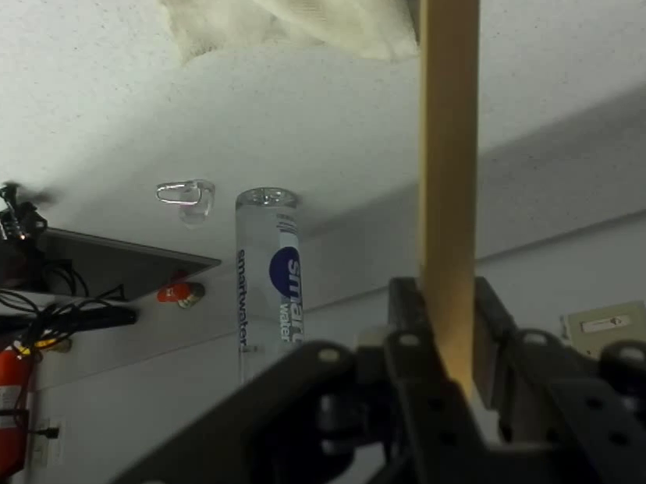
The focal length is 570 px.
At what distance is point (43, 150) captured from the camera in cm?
57.2

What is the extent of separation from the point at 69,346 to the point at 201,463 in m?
1.485

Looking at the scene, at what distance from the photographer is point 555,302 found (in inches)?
22.66

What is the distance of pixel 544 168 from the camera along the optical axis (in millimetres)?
603

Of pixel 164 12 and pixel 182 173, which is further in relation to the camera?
pixel 182 173

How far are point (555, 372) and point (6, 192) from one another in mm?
660

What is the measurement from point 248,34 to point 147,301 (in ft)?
2.812

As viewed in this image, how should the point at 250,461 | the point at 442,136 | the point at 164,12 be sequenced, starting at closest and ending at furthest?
the point at 250,461 → the point at 442,136 → the point at 164,12

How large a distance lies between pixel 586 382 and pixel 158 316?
1.116 m

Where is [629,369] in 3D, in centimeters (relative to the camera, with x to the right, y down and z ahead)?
(6.2, 2.6, 11.4)

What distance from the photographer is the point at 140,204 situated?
27.92 inches

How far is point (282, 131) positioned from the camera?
0.564 m

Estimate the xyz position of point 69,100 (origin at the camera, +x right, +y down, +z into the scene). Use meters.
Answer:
(-0.217, -0.122, 0.493)

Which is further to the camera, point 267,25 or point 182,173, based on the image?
point 182,173

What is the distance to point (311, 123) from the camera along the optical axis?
0.551 metres

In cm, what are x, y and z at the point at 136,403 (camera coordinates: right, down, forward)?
(-37.9, 32.8, 116.5)

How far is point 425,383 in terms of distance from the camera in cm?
10.4

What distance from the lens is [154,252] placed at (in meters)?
0.881

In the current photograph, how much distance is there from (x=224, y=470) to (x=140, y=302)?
1149 mm

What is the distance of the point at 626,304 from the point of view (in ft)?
1.728

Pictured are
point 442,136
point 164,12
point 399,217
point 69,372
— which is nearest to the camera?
point 442,136

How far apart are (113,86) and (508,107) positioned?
0.357 meters

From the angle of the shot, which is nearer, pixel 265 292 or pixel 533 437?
pixel 533 437
